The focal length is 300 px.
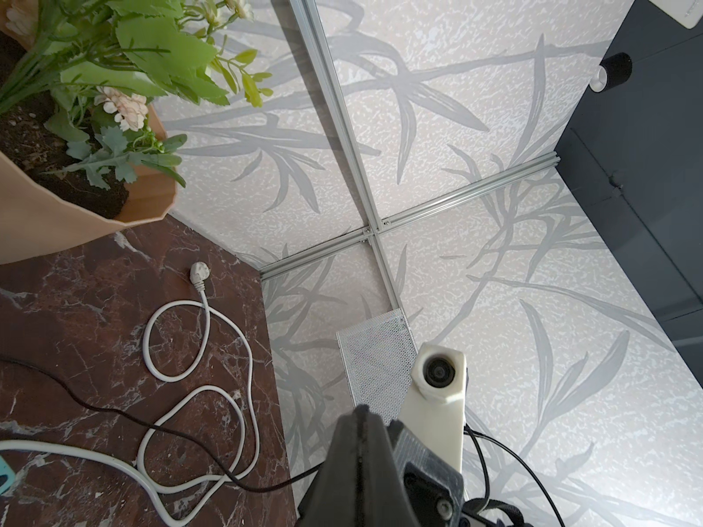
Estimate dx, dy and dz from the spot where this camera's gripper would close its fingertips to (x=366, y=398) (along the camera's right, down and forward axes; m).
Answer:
(0.037, 0.270, 0.657)

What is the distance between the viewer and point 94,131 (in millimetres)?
281

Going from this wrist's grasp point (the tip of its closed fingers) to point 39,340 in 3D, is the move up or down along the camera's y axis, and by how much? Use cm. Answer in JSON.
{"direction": "down", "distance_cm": 2.7}

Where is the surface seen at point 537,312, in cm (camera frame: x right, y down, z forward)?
(48.6, 12.0, 75.7)

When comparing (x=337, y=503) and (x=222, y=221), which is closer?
(x=337, y=503)

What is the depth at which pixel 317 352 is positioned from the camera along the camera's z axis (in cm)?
86.4

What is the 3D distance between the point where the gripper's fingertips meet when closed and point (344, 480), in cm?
2.8

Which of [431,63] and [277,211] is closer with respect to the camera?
[431,63]

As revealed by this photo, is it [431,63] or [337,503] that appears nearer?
[337,503]

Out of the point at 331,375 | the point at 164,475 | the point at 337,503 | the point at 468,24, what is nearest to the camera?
the point at 337,503

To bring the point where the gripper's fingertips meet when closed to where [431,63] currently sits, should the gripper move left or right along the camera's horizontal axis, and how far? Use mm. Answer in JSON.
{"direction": "right", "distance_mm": 140}

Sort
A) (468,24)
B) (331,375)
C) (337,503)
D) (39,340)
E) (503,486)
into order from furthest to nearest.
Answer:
(331,375) → (503,486) → (468,24) → (39,340) → (337,503)

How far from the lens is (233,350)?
65.5cm

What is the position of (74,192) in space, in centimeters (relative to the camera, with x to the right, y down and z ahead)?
(-25.6, -6.2, 28.1)

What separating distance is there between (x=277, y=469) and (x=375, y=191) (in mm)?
662

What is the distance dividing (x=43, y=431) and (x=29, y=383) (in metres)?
0.05

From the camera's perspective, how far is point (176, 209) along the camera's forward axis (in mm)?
644

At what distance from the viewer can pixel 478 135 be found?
71.3 centimetres

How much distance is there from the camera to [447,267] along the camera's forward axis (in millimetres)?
850

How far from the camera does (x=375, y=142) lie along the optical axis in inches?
25.44

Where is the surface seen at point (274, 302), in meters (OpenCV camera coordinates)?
(-0.241, 0.116, 0.948)

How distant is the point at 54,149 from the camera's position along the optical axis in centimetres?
27.0

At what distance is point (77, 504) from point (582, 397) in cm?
89.8

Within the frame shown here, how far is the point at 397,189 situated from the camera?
80.8 cm

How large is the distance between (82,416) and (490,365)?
30.51 inches

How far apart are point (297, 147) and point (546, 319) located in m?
0.72

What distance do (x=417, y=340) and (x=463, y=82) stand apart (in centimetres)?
58.2
